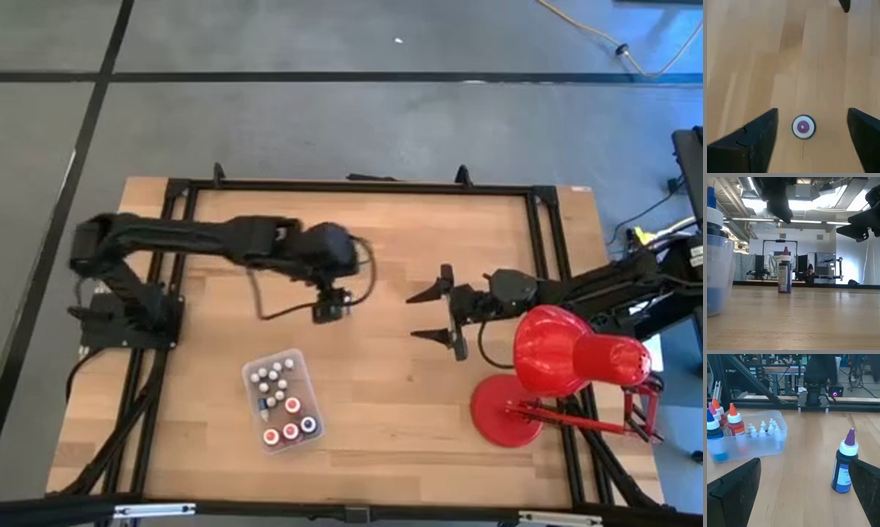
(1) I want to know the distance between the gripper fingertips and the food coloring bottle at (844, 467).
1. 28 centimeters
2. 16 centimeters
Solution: 2
